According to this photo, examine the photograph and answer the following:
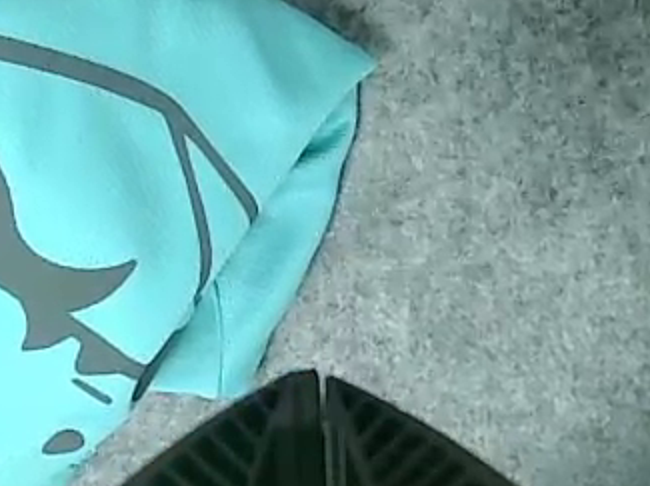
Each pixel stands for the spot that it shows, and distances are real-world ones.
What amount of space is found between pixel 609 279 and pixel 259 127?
9.6 centimetres

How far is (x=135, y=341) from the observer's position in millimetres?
191

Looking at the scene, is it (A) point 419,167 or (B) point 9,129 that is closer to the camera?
(B) point 9,129

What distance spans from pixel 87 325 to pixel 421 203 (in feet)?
0.280

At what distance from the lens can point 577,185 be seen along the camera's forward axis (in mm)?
220

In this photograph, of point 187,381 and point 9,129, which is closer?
point 9,129

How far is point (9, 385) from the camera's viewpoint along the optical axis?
202mm

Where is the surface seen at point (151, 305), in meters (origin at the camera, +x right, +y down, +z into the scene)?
(-0.036, 0.013, 0.189)

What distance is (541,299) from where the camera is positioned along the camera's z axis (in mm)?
226

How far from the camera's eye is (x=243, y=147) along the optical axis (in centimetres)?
19.3

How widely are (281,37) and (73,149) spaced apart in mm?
51

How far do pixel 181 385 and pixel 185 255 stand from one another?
44 millimetres

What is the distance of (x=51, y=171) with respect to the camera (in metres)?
0.179

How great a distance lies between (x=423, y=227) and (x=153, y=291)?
0.237ft

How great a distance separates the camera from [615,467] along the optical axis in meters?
0.230

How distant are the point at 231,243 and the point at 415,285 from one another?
5.6cm

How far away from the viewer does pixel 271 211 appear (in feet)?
0.697

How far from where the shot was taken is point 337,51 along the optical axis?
0.204 meters

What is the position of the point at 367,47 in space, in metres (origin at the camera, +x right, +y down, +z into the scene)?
(0.010, -0.048, 0.221)

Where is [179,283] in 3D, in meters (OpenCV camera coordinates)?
(-0.030, 0.008, 0.190)
